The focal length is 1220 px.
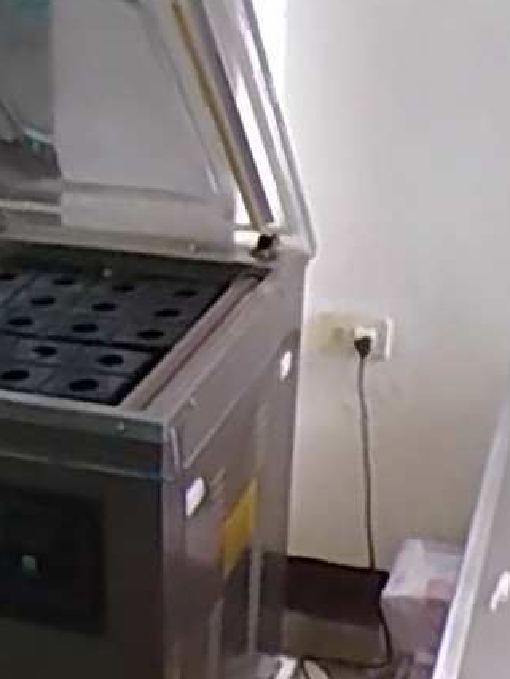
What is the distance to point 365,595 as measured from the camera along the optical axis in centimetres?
231.4

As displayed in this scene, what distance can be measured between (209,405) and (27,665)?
1.315 ft

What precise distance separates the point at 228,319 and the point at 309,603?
84.5 cm

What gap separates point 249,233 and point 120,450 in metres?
0.63

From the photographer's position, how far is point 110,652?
1.45 metres

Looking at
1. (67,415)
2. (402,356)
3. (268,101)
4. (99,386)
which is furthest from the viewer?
(402,356)

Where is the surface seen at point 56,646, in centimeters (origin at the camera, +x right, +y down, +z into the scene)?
(-24.4, 37.7, 146.4)

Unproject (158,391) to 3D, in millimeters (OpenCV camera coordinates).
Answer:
(-111, 59, 1407)

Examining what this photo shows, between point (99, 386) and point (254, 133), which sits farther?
point (254, 133)

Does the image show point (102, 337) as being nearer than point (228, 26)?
No

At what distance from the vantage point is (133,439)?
4.252ft

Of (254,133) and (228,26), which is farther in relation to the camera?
(254,133)

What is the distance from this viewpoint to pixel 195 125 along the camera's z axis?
1.63 meters

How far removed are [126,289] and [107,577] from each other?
0.51 meters

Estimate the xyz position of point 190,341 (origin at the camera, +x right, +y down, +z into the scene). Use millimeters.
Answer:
(-83, 3, 1578)

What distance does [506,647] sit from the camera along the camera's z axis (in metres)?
0.94

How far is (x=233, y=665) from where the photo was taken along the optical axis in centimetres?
206.8

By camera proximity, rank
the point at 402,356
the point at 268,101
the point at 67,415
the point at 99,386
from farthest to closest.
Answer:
the point at 402,356 > the point at 268,101 > the point at 99,386 > the point at 67,415

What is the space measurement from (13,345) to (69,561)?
313 mm

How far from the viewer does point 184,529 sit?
1.68 metres

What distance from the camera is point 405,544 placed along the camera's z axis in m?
2.24

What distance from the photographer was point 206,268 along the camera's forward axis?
71.12 inches

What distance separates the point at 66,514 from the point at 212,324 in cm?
37.9
